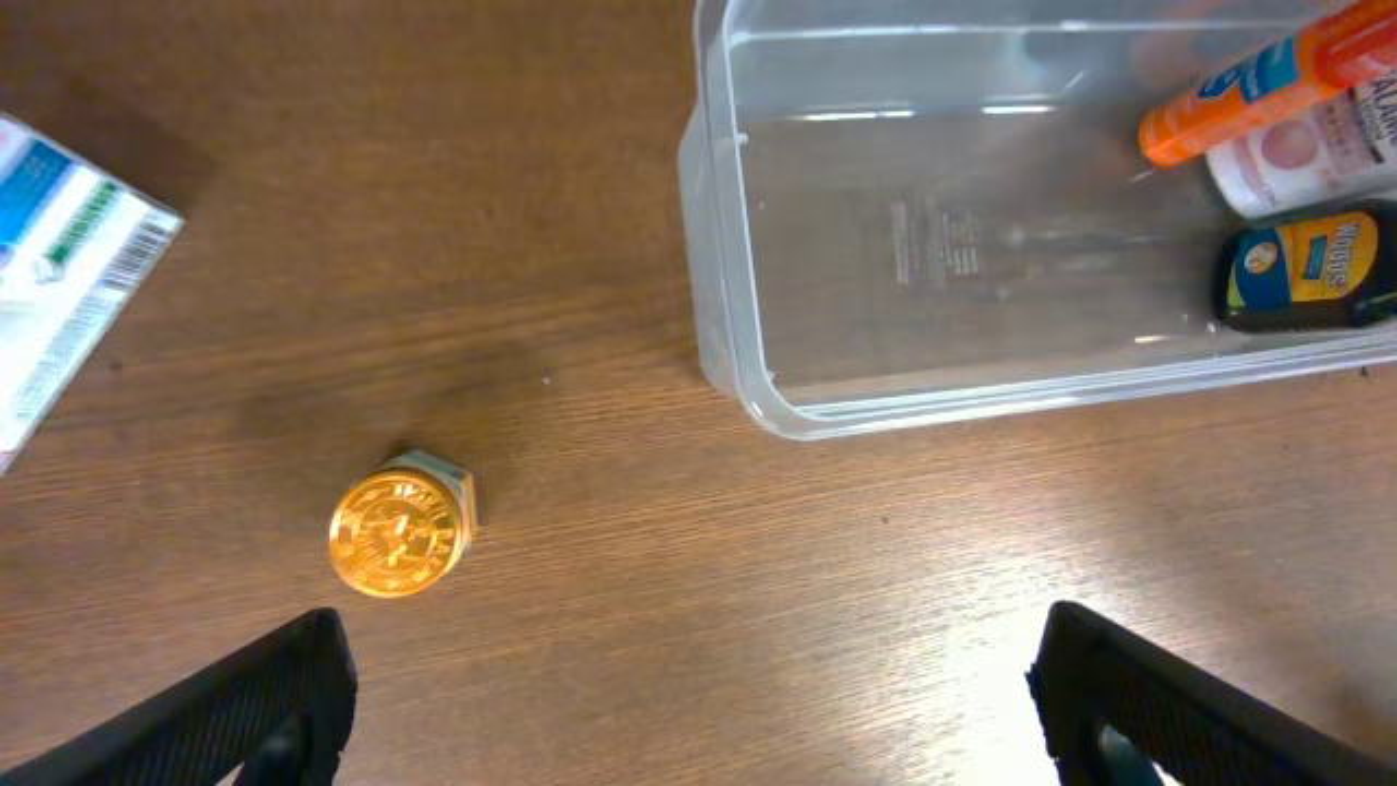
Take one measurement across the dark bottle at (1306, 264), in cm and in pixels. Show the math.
Real span ≈ 4.6 cm
Endpoints: (1304, 222), (1309, 329)
Apparent span = √((1309 - 1304)² + (329 - 222)²) = 107 px
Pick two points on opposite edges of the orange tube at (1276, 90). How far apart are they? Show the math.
Real span ≈ 2.6 cm
Endpoints: (1258, 53), (1288, 114)
Apparent span = √((1288 - 1258)² + (114 - 53)²) = 68 px
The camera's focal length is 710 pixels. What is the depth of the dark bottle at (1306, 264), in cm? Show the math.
Depth = focal length · real span / apparent span = 710 · 4.6 / 107 = 30.5 cm
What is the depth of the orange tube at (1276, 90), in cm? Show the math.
Depth = focal length · real span / apparent span = 710 · 2.6 / 68 = 27.1 cm
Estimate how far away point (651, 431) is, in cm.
28.4
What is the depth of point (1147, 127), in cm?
32.1
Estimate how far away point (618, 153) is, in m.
0.28
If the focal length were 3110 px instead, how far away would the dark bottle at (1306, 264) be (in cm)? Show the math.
Depth = focal length · real span / apparent span = 3110 · 4.6 / 107 = 133.7 cm
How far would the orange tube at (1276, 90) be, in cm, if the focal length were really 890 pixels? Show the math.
Depth = focal length · real span / apparent span = 890 · 2.6 / 68 = 34.0 cm
